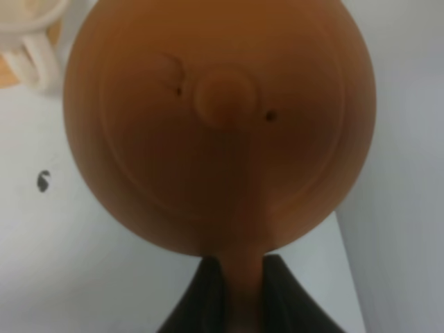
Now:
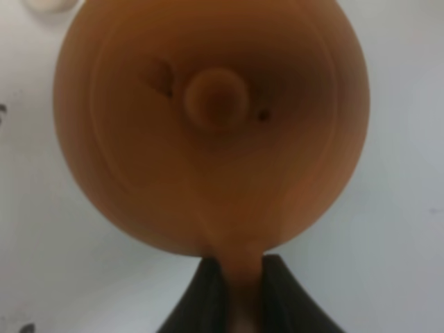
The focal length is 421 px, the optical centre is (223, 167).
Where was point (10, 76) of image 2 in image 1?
[45, 146]
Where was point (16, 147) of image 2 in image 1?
[69, 198]
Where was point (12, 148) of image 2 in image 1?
[65, 200]
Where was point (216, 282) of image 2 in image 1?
on the gripper
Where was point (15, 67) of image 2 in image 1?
[47, 138]
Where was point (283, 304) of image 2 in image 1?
on the gripper
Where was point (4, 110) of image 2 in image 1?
[48, 175]
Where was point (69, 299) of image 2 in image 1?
[155, 309]
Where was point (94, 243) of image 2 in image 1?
[161, 258]
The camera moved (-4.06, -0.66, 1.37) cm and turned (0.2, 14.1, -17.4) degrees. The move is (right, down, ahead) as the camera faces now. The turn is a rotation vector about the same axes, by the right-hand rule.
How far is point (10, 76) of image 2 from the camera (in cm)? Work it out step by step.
In image 1: (45, 146)
Lens distortion: small
Corrected for the turn = (45, 146) rotated by (-0.2, -14.1, 17.4) degrees = (-75, 67)
Shift in x = -75 - 10 = -85 px
Pixels from centre = -75 - 223 = -298 px
Depth = (focal length * move right - pixels from centre * move ahead) / shift = (421 * (-4.06) - (-298) * 1.37) / (-85) = (-1709.26 - (-408.26)) / (-85) = -1301 / (-85) = 15.3 cm
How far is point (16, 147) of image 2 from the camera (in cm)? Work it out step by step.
In image 1: (69, 198)
Lens distortion: small
Corrected for the turn = (69, 198) rotated by (-0.2, -14.1, 17.4) degrees = (-64, 133)
Shift in x = -64 - 16 = -80 px
Pixels from centre = -64 - 223 = -287 px
Depth = (focal length * move right - pixels from centre * move ahead) / shift = (421 * (-4.06) - (-287) * 1.37) / (-80) = (-1709.26 - (-393.19)) / (-80) = -1316.07 / (-80) = 16.5 cm
